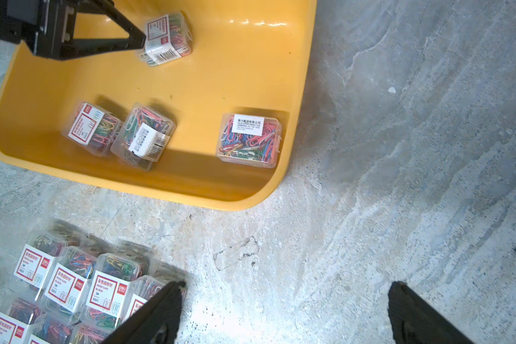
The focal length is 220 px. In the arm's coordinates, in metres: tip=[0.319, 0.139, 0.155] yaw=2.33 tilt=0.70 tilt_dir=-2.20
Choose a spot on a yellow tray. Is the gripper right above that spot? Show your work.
Yellow tray: at (251, 18)
Where the gripper would land: (303, 252)
Offset right in the picture ≈ -0.063 m
Offset up in the picture ≈ 0.279 m
Picture right, in the arm's axes = (cos(yaw), sin(yaw)) = (cos(2.33), sin(2.33)) = (-0.688, 0.725)
Picture up, in the arm's axes = (-sin(yaw), cos(yaw)) = (-0.725, -0.688)
Move = offset right × picture right + offset up × picture up = -0.063 × (-0.688, 0.725) + 0.279 × (-0.725, -0.688) = (-0.159, -0.238) m
Target = tip + move = (0.319, 0.139) + (-0.159, -0.238) = (0.160, -0.099) m
Distance to move = √((-0.159)² + (-0.238)²) = 0.286 m
Lined up (within 0.02 m)? 0.286 ≥ 0.02, so no
